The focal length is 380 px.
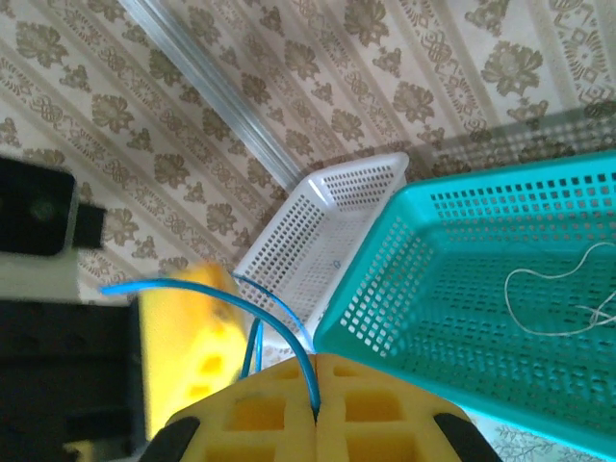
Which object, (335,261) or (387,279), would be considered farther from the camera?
(335,261)

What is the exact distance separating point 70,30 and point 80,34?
0.014 metres

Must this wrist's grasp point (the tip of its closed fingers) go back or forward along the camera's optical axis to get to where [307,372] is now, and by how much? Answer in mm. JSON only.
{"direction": "back", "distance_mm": 18}

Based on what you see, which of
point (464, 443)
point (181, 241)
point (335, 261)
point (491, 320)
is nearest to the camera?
point (464, 443)

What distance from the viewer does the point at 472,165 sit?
584 millimetres

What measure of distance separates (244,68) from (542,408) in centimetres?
66.4

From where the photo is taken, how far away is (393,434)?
5.9 cm

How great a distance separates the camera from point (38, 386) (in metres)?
0.129

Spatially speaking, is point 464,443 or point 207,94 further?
point 207,94

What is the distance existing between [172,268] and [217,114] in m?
0.321

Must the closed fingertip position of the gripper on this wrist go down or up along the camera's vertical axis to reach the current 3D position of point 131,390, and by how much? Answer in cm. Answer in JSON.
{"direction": "down", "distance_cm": 2.7}

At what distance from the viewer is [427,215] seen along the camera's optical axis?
0.507 m

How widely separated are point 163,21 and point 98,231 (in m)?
0.643

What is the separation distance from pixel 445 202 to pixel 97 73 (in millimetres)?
603

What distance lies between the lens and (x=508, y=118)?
1.622 feet

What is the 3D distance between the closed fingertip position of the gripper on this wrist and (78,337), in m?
0.105

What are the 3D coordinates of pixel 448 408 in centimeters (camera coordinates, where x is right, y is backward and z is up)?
(2.4, -6.5, -3.1)

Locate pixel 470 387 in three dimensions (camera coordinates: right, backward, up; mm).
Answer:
(160, -375, -157)

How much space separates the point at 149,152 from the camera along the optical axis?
2.241ft

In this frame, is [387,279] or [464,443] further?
[387,279]

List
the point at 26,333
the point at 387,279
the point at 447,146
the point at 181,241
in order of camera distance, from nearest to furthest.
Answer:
1. the point at 26,333
2. the point at 387,279
3. the point at 447,146
4. the point at 181,241

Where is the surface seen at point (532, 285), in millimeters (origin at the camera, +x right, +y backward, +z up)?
(242, -407, -60)

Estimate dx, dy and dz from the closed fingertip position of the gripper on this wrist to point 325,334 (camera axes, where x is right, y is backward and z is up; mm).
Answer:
(15, -321, -79)

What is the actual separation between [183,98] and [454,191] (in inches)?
21.21

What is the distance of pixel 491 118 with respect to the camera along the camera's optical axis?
50.7 centimetres

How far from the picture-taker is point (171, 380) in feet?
0.399

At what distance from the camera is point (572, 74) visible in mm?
415
